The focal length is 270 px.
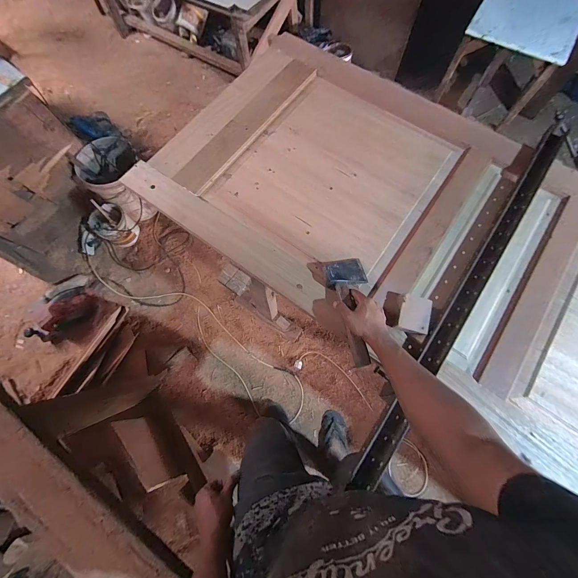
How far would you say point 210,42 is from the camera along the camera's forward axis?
1911mm

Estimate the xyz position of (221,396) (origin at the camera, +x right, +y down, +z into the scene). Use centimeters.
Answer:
(-33.0, 52.5, 131.6)

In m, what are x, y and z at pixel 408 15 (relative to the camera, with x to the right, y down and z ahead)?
(0.636, -1.460, 1.447)

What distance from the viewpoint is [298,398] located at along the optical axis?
4.343ft

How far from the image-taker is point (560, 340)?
643mm

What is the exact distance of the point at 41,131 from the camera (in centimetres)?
114.8

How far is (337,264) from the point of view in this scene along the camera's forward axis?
0.69 metres

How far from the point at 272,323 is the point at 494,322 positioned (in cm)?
96.2

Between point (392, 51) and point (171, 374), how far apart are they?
2200mm

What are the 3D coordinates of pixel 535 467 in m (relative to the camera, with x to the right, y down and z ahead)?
(0.499, 0.362, 0.550)

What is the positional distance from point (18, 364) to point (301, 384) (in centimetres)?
151.5

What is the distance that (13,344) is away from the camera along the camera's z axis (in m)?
1.47

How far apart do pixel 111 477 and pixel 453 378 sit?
1278mm

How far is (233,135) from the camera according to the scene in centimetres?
83.6

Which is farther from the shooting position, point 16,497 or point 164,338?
point 164,338

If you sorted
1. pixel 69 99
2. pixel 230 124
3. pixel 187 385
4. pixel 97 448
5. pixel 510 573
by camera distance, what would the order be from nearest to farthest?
pixel 510 573
pixel 230 124
pixel 97 448
pixel 187 385
pixel 69 99

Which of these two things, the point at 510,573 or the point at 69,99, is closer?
the point at 510,573

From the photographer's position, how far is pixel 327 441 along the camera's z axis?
1.24m

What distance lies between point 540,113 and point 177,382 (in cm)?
230.2

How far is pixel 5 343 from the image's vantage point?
148.1 cm

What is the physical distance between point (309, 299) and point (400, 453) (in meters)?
0.97

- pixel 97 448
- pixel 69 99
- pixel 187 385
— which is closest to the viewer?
pixel 97 448

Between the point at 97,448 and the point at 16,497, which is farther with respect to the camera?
the point at 97,448
